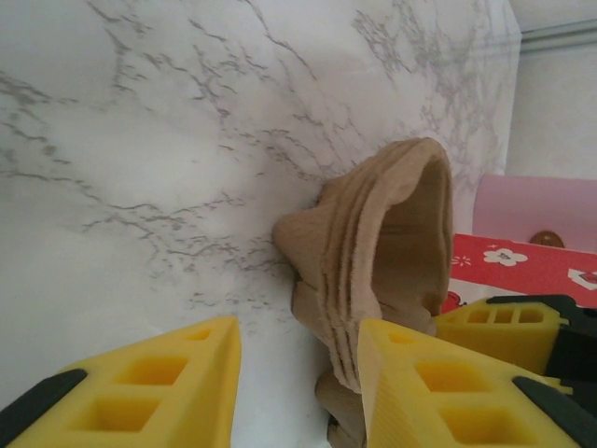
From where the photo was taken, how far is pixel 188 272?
134mm

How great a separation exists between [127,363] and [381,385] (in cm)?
4.9

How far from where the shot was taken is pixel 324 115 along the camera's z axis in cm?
18.9

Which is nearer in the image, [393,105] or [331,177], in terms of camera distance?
[331,177]

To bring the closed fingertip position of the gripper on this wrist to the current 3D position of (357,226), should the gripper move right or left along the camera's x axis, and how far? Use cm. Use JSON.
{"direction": "right", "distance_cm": 2.0}

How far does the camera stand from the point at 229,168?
14.3cm

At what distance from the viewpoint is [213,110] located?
13.4cm

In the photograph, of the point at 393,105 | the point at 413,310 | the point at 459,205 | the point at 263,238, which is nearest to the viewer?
the point at 263,238

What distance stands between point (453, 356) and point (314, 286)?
8.9 cm

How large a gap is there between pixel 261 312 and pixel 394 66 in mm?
186

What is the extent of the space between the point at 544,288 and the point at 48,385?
0.34m

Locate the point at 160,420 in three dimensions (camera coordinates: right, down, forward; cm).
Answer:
(-2.0, 2.9, 5.2)

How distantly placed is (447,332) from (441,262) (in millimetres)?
38

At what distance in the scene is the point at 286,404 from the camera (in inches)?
7.68

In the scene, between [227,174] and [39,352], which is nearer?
[39,352]

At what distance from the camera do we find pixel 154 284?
0.406ft

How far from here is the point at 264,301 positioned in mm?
170

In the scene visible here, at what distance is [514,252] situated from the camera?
0.36 meters

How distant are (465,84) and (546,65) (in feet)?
1.34

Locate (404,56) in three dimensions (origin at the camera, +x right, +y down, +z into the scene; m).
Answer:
(0.076, -0.118, 0.257)

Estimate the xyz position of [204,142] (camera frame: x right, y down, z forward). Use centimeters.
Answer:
(-3.4, -2.9, 13.3)

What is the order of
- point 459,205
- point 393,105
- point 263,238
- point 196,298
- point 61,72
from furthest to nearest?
point 459,205 → point 393,105 → point 263,238 → point 196,298 → point 61,72

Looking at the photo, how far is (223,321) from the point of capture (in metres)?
0.09

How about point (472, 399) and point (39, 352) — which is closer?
point (472, 399)

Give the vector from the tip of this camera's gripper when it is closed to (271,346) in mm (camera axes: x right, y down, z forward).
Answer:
(-13, 31, 83)

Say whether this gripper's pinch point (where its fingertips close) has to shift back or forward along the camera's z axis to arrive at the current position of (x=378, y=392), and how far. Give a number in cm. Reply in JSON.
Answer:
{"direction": "back", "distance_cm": 2.1}

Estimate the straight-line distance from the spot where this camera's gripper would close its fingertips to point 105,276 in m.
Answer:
0.06
